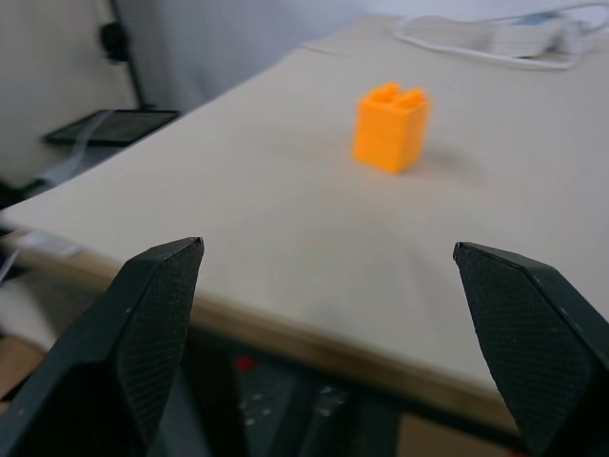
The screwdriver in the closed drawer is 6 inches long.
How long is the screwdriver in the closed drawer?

The screwdriver in the closed drawer is 6 inches long.

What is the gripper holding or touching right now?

The gripper isn't holding or touching anything.

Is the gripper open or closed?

It is open.

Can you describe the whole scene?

An orange toy brick stands on a pale tabletop, with a white cable and a white object near the back. Two dark gripper fingers frame the view at the lower left and right. The background and the area below the table edge are blurry, with a dark flat object off to the left.

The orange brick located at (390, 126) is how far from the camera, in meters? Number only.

0.222

